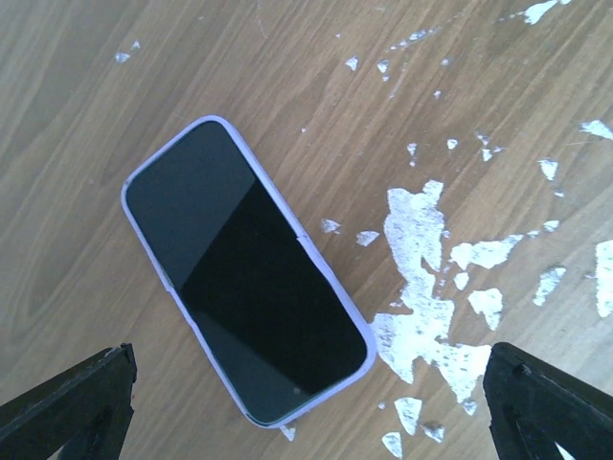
**Question:** What is the true 3D distance from the lilac case located at (247,272) to the spot at (275,171)? Measure in centimeters.
**Answer:** approx. 5.4 cm

**Question:** please estimate depth for the spot at (270,231)
Measure in centimeters.
**Answer:** approx. 18.3 cm

**Question:** In three-dimensional space, how far apart are the spot at (531,148) and the spot at (96,66)? Measure in centimeters.
**Answer:** approx. 24.3 cm

**Question:** I'm trying to figure out how much farther back the spot at (96,66) is than the spot at (275,171). Any idea? Measure in centimeters.
**Answer:** approx. 3.1 cm

